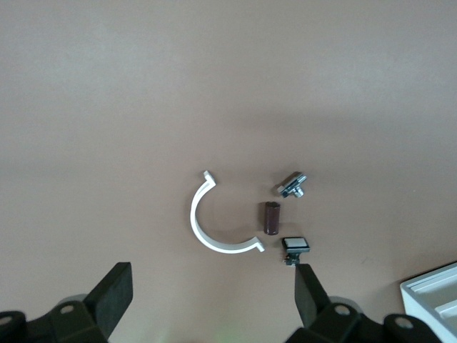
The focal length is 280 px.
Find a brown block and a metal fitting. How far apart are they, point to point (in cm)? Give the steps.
Brown block: pixel (270, 217), depth ≈ 53.4 cm
Metal fitting: pixel (293, 186), depth ≈ 52.7 cm
Offset across the image ≈ 7.3 cm
Depth offset = 53.4 - 52.7 = 0.7 cm
Distance = √(offset across the image² + depth offset²) = √(7.3² + 0.7²) = 7.3 cm
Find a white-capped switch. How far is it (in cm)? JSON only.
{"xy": [295, 246], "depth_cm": 55.7}
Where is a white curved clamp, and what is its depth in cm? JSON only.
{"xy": [204, 236], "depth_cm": 54.9}
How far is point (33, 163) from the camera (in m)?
0.490
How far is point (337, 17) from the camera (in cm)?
46.5
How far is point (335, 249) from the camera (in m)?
0.602
